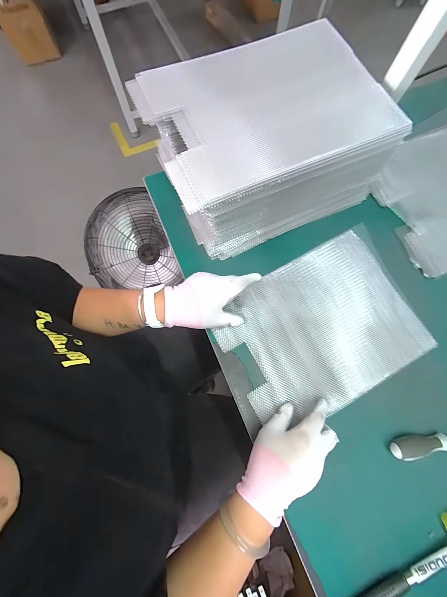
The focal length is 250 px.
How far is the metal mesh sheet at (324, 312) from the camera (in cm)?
42.4
